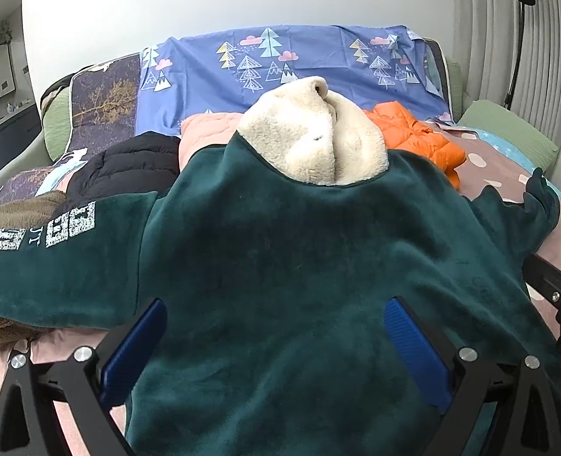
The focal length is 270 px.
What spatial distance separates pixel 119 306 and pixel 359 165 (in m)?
0.340

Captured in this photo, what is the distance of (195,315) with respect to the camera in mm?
255

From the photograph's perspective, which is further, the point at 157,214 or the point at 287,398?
the point at 157,214

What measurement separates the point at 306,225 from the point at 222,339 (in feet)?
0.499

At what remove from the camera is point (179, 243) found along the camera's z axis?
27.3 cm

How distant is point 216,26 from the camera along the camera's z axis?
98.7 cm

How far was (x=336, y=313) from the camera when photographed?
270mm

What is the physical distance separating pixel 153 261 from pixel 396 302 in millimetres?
248

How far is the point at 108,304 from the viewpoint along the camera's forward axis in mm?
249

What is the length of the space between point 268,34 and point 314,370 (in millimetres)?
1235

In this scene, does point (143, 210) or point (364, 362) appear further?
point (143, 210)

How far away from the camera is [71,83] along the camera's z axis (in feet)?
3.124

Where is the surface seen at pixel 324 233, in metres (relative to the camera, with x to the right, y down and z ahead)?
(0.049, 0.006, 0.302)

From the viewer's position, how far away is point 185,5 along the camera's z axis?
90.2 centimetres

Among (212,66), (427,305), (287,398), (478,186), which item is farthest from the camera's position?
(212,66)

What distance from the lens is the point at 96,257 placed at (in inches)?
10.48

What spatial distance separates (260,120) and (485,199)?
389 millimetres

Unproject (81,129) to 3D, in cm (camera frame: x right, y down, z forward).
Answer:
(-102.8, -50.8, 102.7)

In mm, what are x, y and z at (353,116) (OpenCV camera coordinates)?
(117, -178, 393)

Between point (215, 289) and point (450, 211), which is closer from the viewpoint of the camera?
point (215, 289)

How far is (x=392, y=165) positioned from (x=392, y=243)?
0.366 feet

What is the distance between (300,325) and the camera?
26.1 cm

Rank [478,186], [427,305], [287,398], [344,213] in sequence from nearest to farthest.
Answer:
[287,398] → [427,305] → [344,213] → [478,186]
